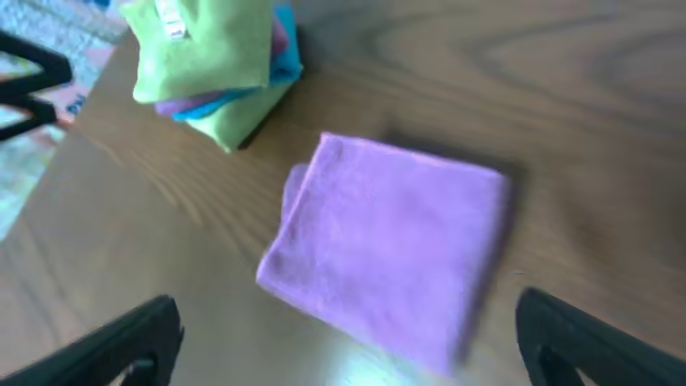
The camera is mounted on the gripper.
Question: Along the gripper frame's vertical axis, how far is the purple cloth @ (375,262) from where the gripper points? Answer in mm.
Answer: It's 68 millimetres down.

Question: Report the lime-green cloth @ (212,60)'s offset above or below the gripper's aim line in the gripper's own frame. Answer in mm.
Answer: It's 48 millimetres up in the gripper's frame.

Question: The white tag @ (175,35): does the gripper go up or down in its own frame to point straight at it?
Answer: To aim directly at the white tag @ (175,35), the end effector must shift, in its own frame, up.

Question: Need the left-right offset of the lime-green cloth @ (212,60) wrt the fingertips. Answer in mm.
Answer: Probably 123 millimetres to the left.

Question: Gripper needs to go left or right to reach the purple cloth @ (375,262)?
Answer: Should be right.

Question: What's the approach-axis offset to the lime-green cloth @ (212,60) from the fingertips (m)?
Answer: Still 0.280 metres.

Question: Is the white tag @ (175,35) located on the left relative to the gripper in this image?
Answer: Yes

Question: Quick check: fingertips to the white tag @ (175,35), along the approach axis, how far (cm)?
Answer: 31.2 centimetres from the fingertips.

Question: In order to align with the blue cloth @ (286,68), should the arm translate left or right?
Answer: I'm going with left.

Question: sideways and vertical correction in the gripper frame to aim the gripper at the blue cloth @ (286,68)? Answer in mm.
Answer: It's 57 millimetres to the left and 38 millimetres up.

